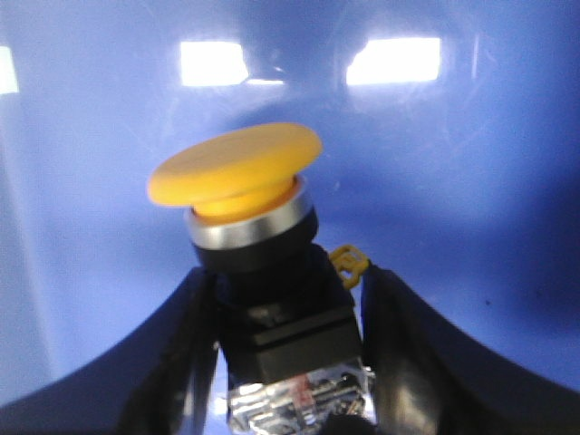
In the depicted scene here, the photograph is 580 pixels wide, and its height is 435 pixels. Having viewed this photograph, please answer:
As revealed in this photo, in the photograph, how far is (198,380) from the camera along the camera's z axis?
97mm

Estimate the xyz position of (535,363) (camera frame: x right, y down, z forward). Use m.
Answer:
(0.090, 0.062, 0.166)

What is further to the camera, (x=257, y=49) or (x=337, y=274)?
(x=257, y=49)

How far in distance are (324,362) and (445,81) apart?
93mm

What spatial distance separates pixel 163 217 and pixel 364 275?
79mm

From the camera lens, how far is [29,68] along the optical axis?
0.150m

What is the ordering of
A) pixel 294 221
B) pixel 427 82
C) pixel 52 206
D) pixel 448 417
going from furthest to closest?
pixel 52 206, pixel 427 82, pixel 294 221, pixel 448 417

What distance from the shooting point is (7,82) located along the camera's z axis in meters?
0.150

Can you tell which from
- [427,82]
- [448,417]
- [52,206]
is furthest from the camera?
[52,206]

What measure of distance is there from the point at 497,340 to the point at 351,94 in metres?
0.105

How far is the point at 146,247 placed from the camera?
0.167m

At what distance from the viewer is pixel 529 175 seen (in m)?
0.146

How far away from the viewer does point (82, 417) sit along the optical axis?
0.201ft

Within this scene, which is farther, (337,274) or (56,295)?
(56,295)

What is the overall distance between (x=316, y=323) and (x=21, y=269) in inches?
4.81

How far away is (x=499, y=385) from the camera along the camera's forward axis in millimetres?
68

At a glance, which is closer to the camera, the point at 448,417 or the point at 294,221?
the point at 448,417

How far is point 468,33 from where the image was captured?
0.136 metres

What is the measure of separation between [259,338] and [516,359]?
0.113m

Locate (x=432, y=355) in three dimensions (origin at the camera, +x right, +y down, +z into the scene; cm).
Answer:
(2.5, 2.8, 7.9)

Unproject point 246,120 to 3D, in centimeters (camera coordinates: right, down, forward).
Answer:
(-1.5, -2.6, 15.0)

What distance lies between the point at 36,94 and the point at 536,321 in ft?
0.630

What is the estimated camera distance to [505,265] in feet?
0.512
